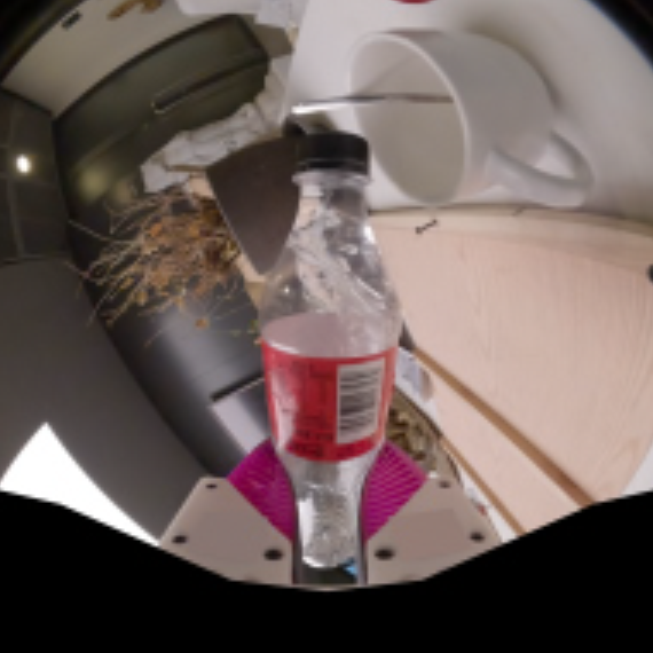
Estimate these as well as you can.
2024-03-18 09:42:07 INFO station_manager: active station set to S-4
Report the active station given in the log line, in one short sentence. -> The active station is S-4.
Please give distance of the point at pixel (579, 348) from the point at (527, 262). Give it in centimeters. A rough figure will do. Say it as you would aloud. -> eight centimetres
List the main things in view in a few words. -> plastic bottle, white mug, dried plant stems, pink gripper fingers
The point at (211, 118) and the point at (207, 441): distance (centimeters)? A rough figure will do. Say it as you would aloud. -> three hundred twenty-seven centimetres
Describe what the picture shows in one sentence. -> A gripper with pink fingers holds a clear plastic bottle with a red label, with a white mug, dried plant stems and a pale wooden surface behind it.
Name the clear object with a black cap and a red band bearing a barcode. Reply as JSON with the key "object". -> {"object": "bottle"}
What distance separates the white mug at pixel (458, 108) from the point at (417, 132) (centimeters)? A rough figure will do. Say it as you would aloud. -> nine centimetres
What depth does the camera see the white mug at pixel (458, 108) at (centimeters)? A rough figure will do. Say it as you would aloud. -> seven centimetres
